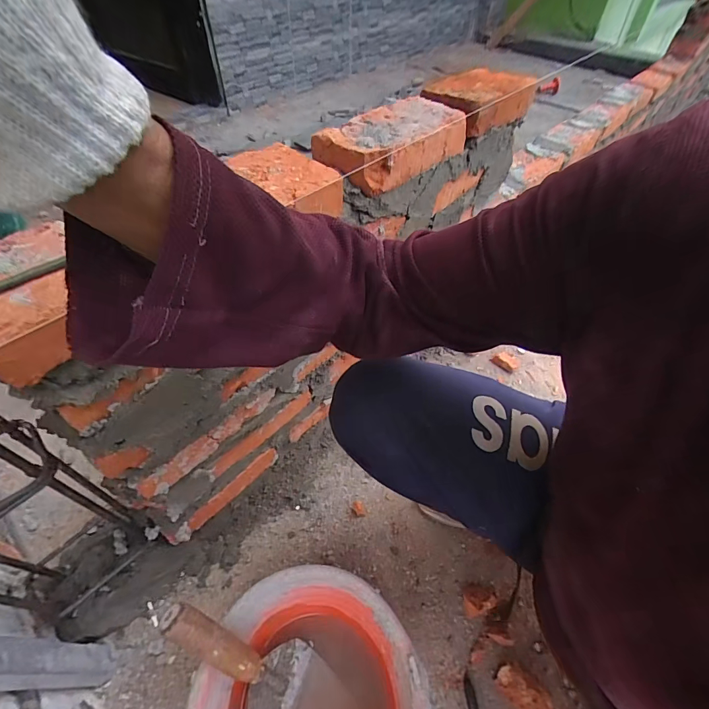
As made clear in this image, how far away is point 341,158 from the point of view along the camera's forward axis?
43.1cm

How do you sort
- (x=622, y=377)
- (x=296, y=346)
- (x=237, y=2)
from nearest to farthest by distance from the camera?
(x=622, y=377) < (x=296, y=346) < (x=237, y=2)

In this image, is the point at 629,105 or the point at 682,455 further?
the point at 629,105

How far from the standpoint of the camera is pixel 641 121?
4.399ft

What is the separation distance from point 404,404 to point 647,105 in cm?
161.9

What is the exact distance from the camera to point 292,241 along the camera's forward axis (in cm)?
21.8

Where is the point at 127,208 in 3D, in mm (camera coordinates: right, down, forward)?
(-88, -57, 147)

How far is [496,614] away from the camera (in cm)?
55.2

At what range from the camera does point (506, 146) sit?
2.059 ft

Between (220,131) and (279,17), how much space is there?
0.507 meters

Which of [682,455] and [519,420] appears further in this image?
[519,420]

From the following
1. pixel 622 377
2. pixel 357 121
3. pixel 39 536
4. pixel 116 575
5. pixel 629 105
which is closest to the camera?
pixel 622 377

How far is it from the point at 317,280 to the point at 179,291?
0.089 metres

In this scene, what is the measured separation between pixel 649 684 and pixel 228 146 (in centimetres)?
180.2

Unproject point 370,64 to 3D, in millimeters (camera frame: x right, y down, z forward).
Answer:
(86, -1536, 2004)

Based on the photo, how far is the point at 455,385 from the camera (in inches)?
15.06

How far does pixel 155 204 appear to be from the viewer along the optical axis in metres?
0.150

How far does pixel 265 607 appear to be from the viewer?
45.1 centimetres

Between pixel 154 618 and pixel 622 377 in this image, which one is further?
pixel 154 618

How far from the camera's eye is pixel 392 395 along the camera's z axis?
355 millimetres

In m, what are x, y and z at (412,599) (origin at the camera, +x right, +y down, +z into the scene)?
(0.087, 0.369, 0.570)

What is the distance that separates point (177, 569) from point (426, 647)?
0.386 m

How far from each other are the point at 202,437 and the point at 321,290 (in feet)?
0.964
